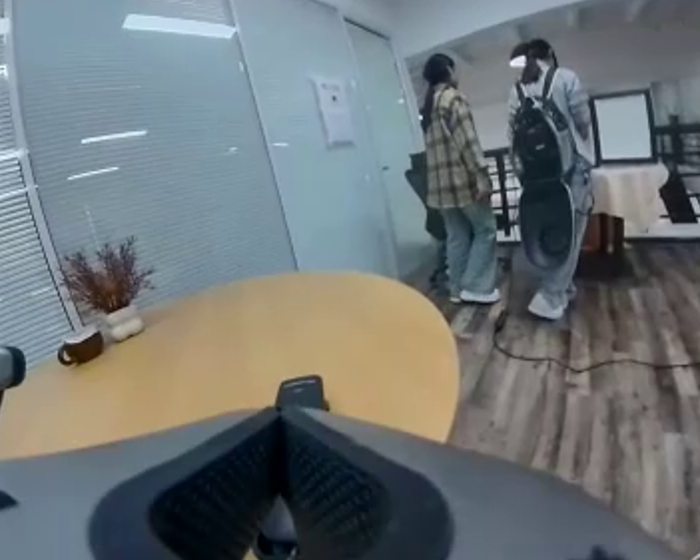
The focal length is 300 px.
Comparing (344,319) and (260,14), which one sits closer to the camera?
(344,319)

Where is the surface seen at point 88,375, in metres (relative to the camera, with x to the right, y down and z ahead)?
(-0.546, 0.221, 0.482)

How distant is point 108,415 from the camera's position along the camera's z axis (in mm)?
361

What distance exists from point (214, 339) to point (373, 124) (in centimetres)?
221.9

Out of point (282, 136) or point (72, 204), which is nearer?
point (72, 204)

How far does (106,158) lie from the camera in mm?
814

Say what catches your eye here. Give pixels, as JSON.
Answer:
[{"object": "telephone", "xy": [300, 395]}]

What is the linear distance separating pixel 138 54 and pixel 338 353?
137.8 centimetres

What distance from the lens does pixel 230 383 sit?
0.427m

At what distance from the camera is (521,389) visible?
1.280 metres

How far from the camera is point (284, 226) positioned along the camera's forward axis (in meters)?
1.546

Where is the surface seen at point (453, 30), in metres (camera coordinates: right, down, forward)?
(1.096, -2.319, 2.342)

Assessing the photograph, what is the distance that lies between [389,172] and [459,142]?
0.922 metres

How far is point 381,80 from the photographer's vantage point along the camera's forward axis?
2396mm

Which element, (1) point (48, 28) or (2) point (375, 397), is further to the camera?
(1) point (48, 28)

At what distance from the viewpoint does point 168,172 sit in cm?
101.9

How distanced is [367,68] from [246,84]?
4.554 ft

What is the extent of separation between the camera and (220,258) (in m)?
1.249
